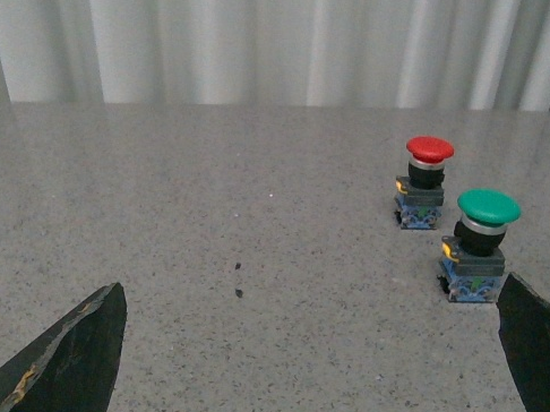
1. the depth at the green button at (486,206)? [millimetres]
294
2. Let me know whether the green button at (486,206) exceeds 20 millimetres in width. True or false?
true
